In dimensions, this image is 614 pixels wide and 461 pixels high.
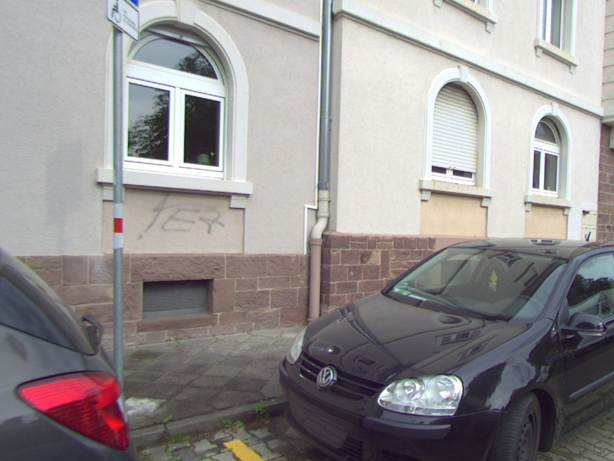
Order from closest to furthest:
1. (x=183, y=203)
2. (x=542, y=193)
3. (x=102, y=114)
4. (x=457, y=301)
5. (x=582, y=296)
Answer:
1. (x=582, y=296)
2. (x=457, y=301)
3. (x=102, y=114)
4. (x=183, y=203)
5. (x=542, y=193)

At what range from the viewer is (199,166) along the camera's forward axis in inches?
234

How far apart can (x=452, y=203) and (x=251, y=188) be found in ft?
12.0

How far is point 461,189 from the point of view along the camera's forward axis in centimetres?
788

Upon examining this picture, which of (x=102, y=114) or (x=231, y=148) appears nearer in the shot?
(x=102, y=114)

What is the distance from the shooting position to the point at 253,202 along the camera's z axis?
20.1 feet

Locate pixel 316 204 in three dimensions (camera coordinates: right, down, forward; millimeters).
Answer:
(138, -343, 6667)

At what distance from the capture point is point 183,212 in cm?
568

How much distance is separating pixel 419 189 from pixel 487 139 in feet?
6.39

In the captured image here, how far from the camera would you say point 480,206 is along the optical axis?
331 inches

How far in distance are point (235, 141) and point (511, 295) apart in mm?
3550

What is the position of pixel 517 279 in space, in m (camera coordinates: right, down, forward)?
(1.98, 0.44, 4.38)

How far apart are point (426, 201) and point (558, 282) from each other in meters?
4.49

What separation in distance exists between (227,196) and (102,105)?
161 centimetres

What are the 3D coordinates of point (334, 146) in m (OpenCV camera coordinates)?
(0.38, -1.09, 6.63)

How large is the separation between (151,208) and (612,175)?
10793mm

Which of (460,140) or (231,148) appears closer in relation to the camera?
(231,148)

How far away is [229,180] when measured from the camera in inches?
231

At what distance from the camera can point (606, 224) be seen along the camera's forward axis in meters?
11.2

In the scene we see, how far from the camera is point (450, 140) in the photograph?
8021 millimetres

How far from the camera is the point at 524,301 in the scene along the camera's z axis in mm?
4252

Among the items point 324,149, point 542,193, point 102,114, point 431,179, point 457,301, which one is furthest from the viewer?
point 542,193

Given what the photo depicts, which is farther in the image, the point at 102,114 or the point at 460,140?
the point at 460,140
